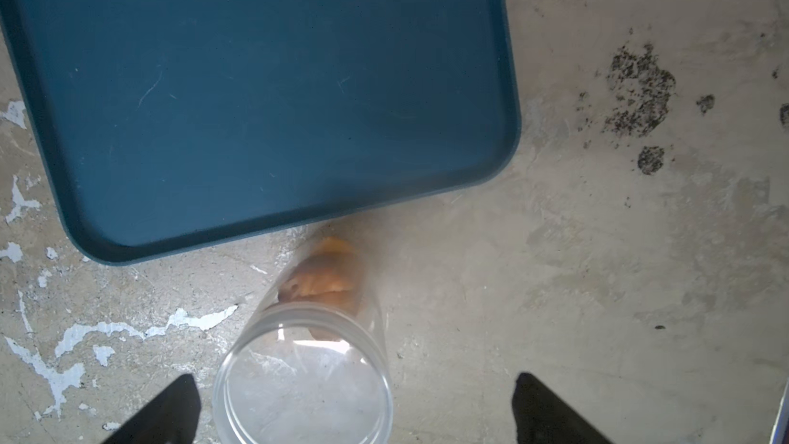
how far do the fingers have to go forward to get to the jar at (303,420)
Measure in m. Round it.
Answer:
0.01 m more.
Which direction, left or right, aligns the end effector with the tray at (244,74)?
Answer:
left
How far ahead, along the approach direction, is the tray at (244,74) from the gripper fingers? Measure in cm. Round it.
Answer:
That'd be 16 cm.
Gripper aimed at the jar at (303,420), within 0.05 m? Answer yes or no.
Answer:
yes
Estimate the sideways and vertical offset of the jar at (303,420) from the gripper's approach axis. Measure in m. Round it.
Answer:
Go 0.02 m left and 0.03 m down.
